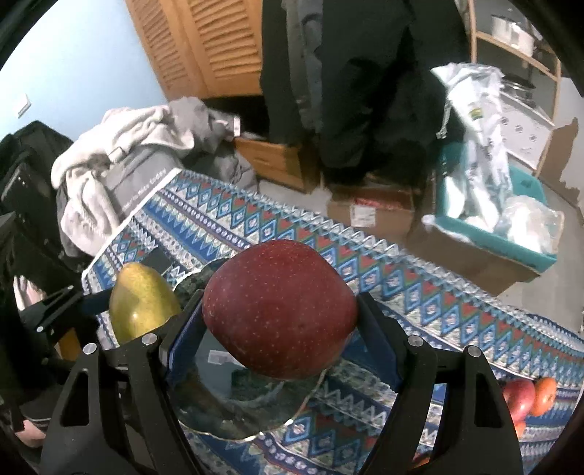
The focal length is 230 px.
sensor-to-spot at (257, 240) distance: 38 centimeters
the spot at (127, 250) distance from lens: 43 centimeters
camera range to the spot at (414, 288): 25 centimeters
